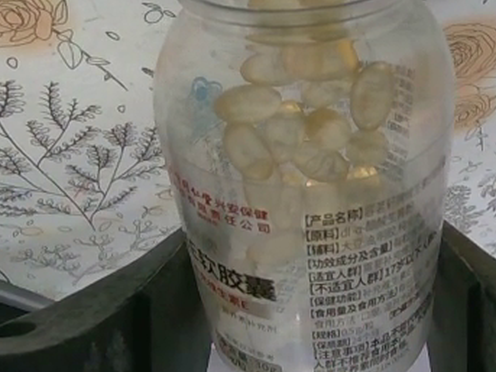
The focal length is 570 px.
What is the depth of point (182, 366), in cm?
10.8
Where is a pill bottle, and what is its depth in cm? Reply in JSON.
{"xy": [304, 73], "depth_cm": 7.3}
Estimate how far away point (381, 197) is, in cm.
8.1
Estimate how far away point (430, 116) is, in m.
0.087
